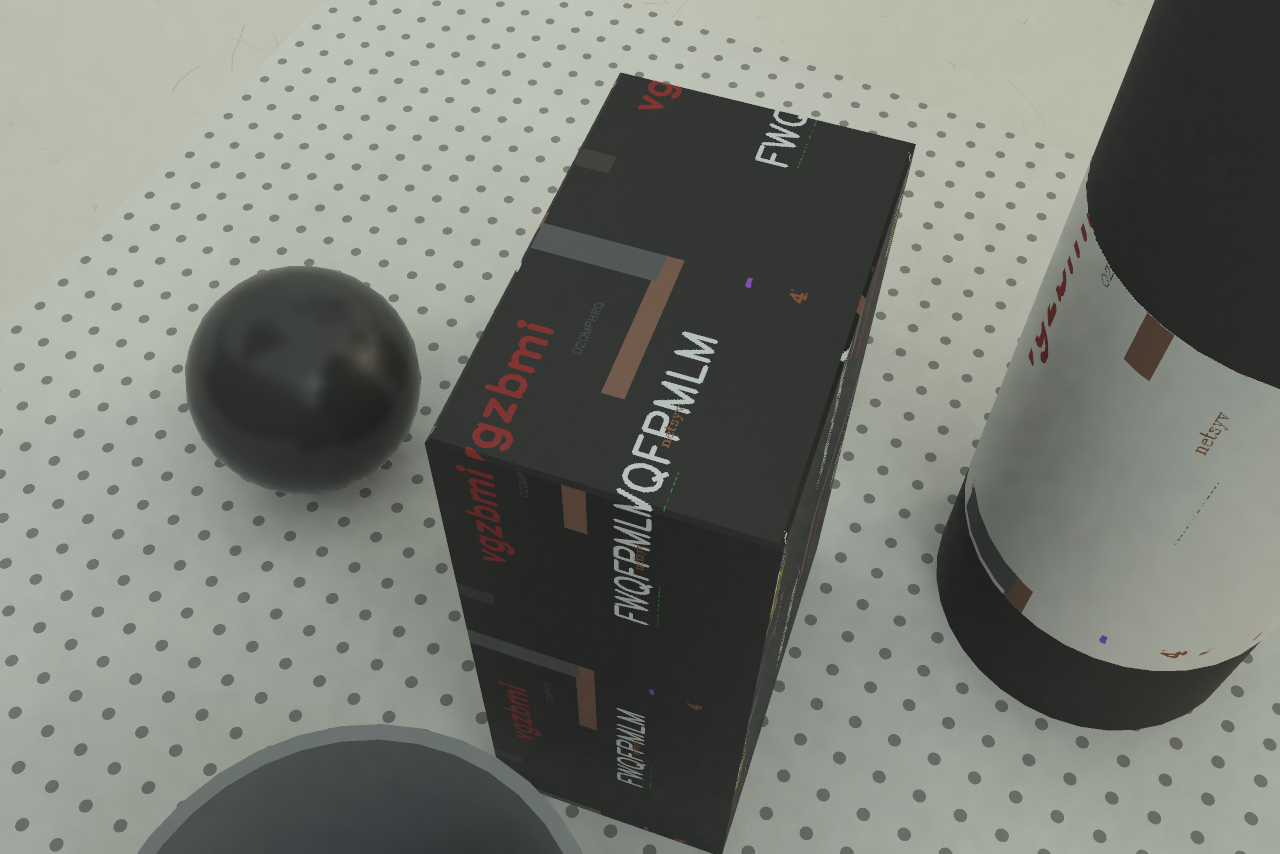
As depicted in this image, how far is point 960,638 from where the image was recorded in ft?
1.24

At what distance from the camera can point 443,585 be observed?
1.273 feet

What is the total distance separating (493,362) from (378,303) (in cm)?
16.0

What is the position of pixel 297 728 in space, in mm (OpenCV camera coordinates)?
(-94, 82, 363)

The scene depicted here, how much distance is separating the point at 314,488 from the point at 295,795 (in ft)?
0.44

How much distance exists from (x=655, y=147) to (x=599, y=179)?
0.045 feet

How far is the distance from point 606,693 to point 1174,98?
0.16m

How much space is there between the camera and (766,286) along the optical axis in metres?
0.24

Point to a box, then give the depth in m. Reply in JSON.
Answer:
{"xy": [662, 444], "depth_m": 0.219}

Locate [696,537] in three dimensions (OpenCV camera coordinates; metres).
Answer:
(0.009, 0.018, 0.215)

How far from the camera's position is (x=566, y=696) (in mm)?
290

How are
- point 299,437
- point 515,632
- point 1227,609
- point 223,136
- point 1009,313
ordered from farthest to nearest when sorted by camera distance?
point 223,136
point 1009,313
point 299,437
point 1227,609
point 515,632

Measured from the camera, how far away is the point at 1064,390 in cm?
28.3

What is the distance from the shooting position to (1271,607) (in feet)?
1.01

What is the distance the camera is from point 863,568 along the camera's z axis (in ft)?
1.29

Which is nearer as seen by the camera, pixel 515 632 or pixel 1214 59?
pixel 1214 59

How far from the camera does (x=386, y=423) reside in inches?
14.67

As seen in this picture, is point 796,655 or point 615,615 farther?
point 796,655
